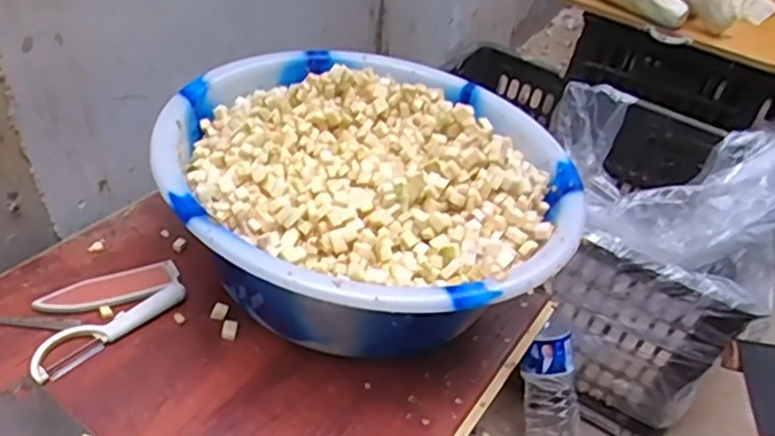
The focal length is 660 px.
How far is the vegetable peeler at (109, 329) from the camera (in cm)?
53.9
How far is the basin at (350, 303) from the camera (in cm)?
60.8
